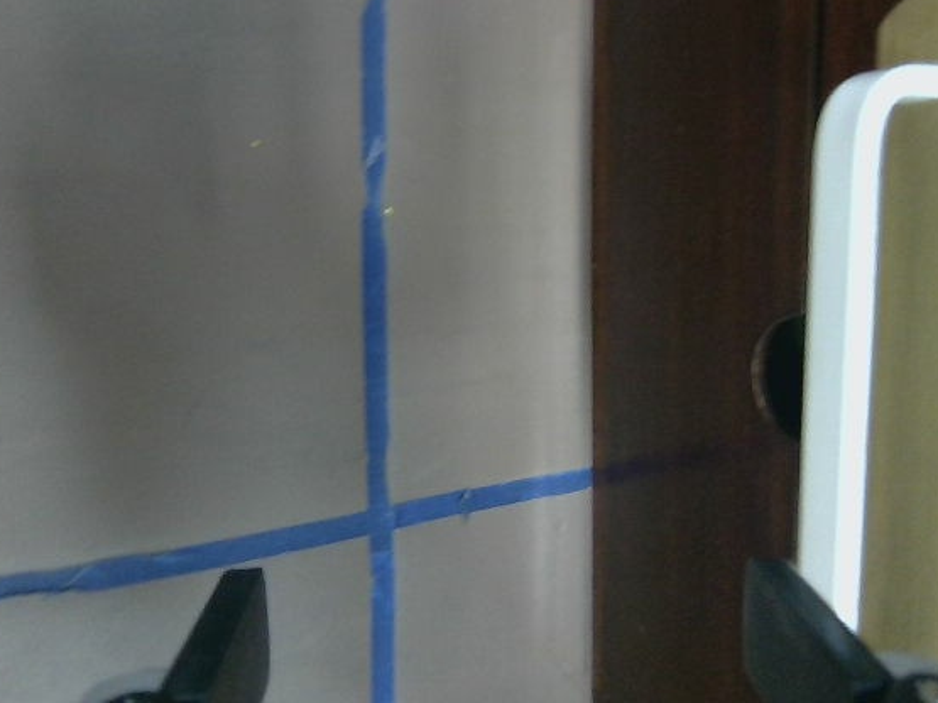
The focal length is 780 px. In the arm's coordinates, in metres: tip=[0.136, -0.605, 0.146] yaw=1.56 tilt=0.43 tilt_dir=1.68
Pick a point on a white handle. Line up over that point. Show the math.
White handle: at (849, 144)
Spot straight below the gripper: (309, 432)
Offset right in the image ≈ 0.092 m
Offset up in the image ≈ 0.090 m
Image right, in the arm's axes = (cos(yaw), sin(yaw)) = (cos(1.56), sin(1.56)) = (0.011, 1.000)
Image up, in the arm's axes = (-sin(yaw), cos(yaw)) = (-1.000, 0.011)
Move = offset right * image right + offset up * image up = 0.092 * (0.011, 1.000) + 0.090 * (-1.000, 0.011) = (-0.089, 0.093) m
New position = tip + move = (0.136, -0.605) + (-0.089, 0.093) = (0.047, -0.512) m
Distance to move = sqrt((-0.089)^2 + 0.093^2) = 0.129 m
Lined up before the move (within 0.02 m)? 0.129 >= 0.02, so no
